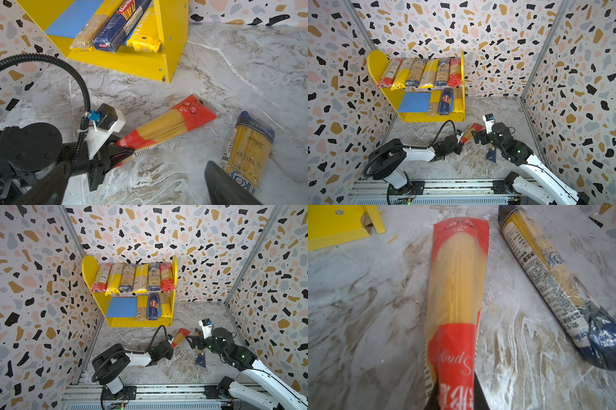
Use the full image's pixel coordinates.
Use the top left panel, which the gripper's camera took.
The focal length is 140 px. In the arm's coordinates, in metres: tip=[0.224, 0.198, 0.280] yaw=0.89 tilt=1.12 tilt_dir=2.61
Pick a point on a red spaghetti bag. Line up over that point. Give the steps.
Red spaghetti bag: pixel (169, 125)
Spot straight below the gripper: (171, 188)
Offset right in the picture ≈ 0.017 m
Offset up in the picture ≈ 0.110 m
Picture right, in the arm's axes = (cos(yaw), sin(yaw)) = (cos(0.89), sin(0.89)) = (0.629, 0.777)
Picture up, in the arm's axes = (-sin(yaw), cos(yaw)) = (-0.777, 0.629)
Move = offset right · picture right + offset up · picture up = 0.017 · (0.629, 0.777) + 0.110 · (-0.777, 0.629) = (-0.075, 0.082) m
Target = tip + move = (0.224, 0.198) + (-0.075, 0.082) = (0.149, 0.280) m
Length of the move = √((-0.075)² + 0.082²) = 0.111 m
Lined up to begin with (within 0.02 m)? 0.111 ≥ 0.02, so no
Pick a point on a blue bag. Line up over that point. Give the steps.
Blue bag: pixel (249, 151)
Spot straight below the gripper: (171, 188)
Offset right in the picture ≈ 0.158 m
Offset up in the picture ≈ 0.051 m
Picture right, in the arm's axes = (cos(yaw), sin(yaw)) = (cos(0.89), sin(0.89)) = (0.629, 0.777)
Picture up, in the arm's axes = (-sin(yaw), cos(yaw)) = (-0.777, 0.629)
Move = offset right · picture right + offset up · picture up = 0.158 · (0.629, 0.777) + 0.051 · (-0.777, 0.629) = (0.060, 0.155) m
Target = tip + move = (0.224, 0.198) + (0.060, 0.155) = (0.284, 0.353) m
Length of the move = √(0.060² + 0.155²) = 0.166 m
Lined up to begin with (within 0.02 m)? 0.166 ≥ 0.02, so no
